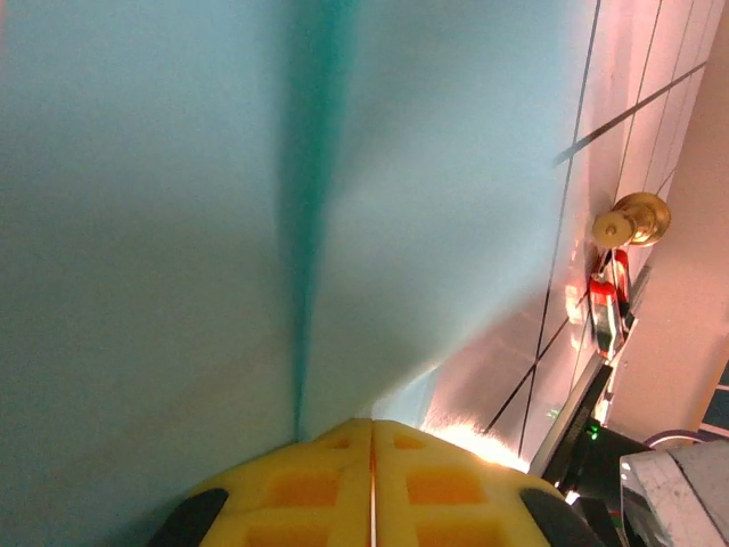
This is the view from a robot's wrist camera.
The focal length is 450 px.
Which one is more distant from the lens: the point at (x=655, y=136) or the point at (x=329, y=98)? -> The point at (x=655, y=136).
Q: distance between the red-and-black pen at (x=604, y=313) and the point at (x=329, y=98)? Roughly is fine. -> 27 centimetres.
Is the red-and-black pen at (x=604, y=313) or is the point at (x=607, y=472) the farther one from the camera? -> The point at (x=607, y=472).
Estimate the camera's range to the point at (x=367, y=262). Roughly is fine. -> 8 centimetres.
How far does the camera sit from the point at (x=386, y=409)? Roughly is fine. -> 10 centimetres.
Between the point at (x=367, y=262) and the point at (x=496, y=386), what's the distance? Roughly is fine. -> 11 centimetres.
How far into the scene is the point at (x=509, y=504), counting from the camera? Roughly is fine. -> 6 centimetres.
What's the distance from my viewpoint to the point at (x=496, y=386)? Roughly is fine. -> 17 centimetres.
